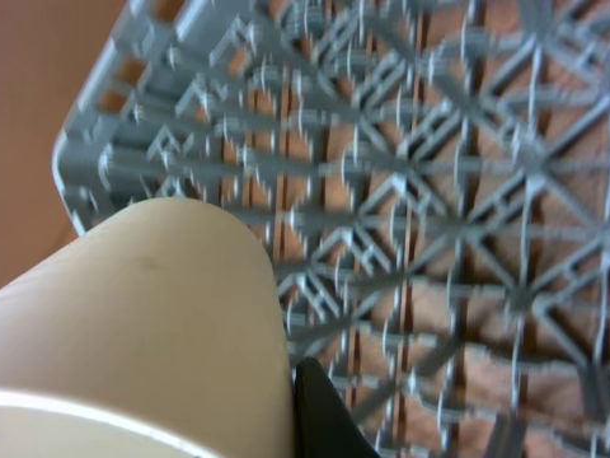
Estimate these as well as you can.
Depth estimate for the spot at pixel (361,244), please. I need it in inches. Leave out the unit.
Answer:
12
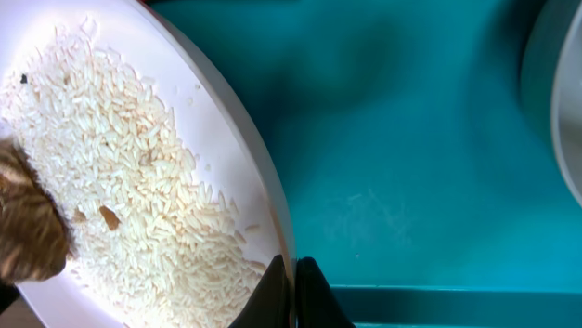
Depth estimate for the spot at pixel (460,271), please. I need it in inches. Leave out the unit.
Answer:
6
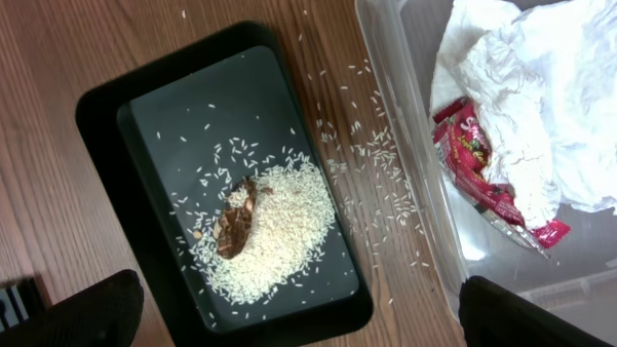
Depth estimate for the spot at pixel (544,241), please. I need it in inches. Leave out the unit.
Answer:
10
